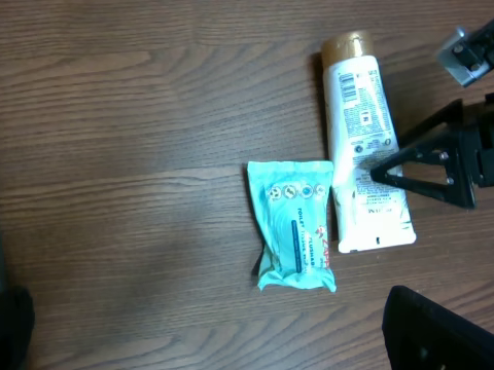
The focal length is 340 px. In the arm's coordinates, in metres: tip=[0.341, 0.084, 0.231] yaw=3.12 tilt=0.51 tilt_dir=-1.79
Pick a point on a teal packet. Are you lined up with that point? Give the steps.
Teal packet: pixel (289, 184)
Going straight down, the gripper lands at: (175, 230)
Error right in the picture ~ 0.109 m
Error up in the picture ~ 0.046 m
Picture right, in the arm's axes = (cos(yaw), sin(yaw)) = (cos(3.12), sin(3.12)) = (-1.000, 0.022)
Picture up, in the arm's axes = (-sin(yaw), cos(yaw)) = (-0.022, -1.000)
Move = error right * picture right + error up * picture up = 0.109 * (-1.000, 0.022) + 0.046 * (-0.022, -1.000) = (-0.110, -0.044) m
New position = tip + move = (0.341, 0.084) + (-0.110, -0.044) = (0.231, 0.040) m
Length of the move = sqrt((-0.110)**2 + (-0.044)**2) = 0.118 m
Lined up (within 0.02 m)? 0.118 >= 0.02, so no
